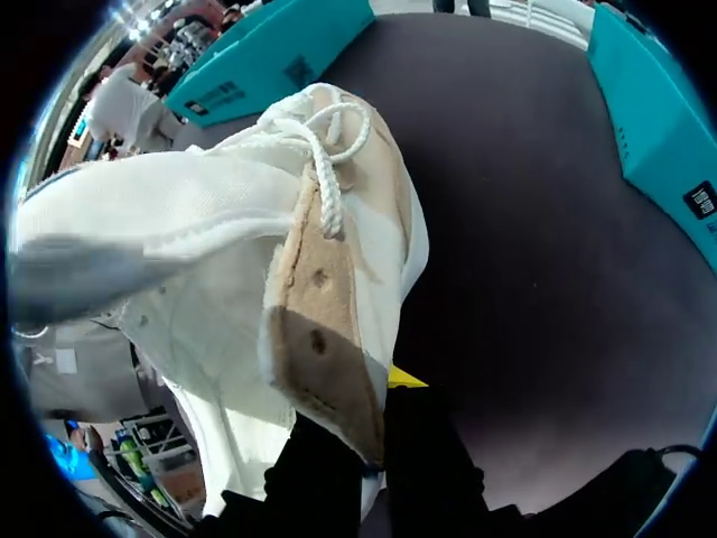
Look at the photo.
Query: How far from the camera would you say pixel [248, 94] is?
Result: 23 cm
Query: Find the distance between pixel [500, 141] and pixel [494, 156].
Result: 2 cm
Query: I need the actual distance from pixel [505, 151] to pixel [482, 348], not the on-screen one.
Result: 17 cm
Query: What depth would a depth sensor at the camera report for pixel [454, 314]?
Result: 17 cm
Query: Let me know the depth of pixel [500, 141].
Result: 17 cm
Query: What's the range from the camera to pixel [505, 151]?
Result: 17 cm
